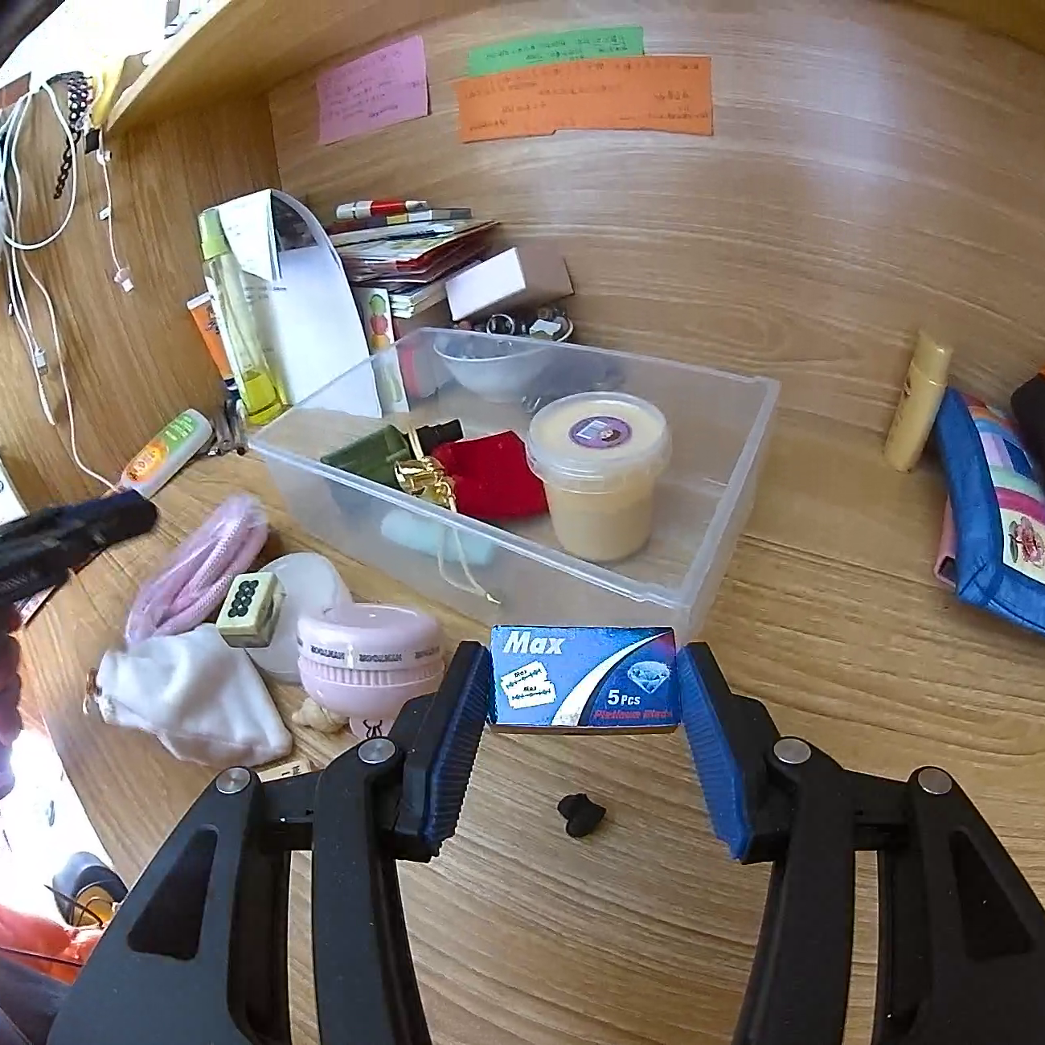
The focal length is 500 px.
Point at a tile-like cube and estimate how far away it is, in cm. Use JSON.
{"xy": [250, 612], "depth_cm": 18.4}
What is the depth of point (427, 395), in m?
0.364
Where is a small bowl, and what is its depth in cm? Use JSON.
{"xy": [487, 366], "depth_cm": 33.2}
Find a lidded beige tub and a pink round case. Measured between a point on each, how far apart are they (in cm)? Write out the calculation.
Lidded beige tub: pixel (600, 482), depth ≈ 21.0 cm
Pink round case: pixel (370, 651), depth ≈ 16.0 cm
Difference across the image ≈ 10.3 cm
Depth difference = 21.0 - 16.0 = 5.0 cm
Straight-line distance = sqrt(difference across the image^2 + depth difference^2) = sqrt(10.3^2 + 5.0^2) = 11.4 cm
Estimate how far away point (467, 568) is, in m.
0.198
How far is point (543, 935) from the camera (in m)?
0.133
